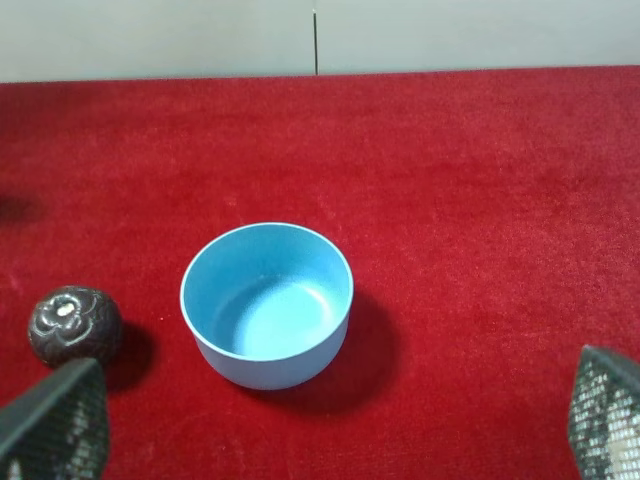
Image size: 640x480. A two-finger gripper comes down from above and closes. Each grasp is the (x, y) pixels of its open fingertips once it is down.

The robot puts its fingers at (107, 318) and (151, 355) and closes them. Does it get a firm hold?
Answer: No

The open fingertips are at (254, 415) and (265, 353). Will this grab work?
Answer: Yes

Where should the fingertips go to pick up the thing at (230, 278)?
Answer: [[163, 299], [230, 310]]

